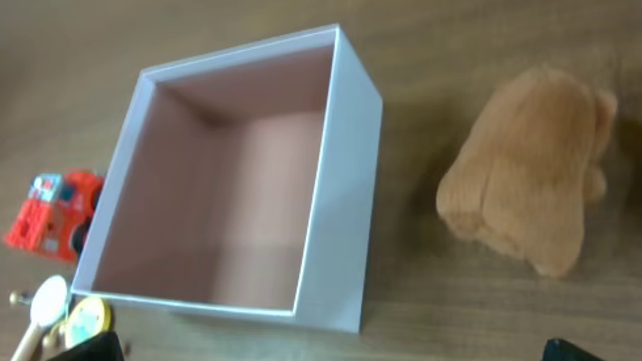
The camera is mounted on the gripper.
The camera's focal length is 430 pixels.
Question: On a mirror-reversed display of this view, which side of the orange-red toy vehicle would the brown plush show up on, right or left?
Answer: left

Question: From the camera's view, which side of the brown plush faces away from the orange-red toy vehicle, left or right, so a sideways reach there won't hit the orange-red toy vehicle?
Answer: right

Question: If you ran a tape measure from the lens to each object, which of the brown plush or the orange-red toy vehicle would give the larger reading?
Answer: the orange-red toy vehicle

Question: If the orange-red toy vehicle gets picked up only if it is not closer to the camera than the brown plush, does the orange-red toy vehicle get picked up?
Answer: yes

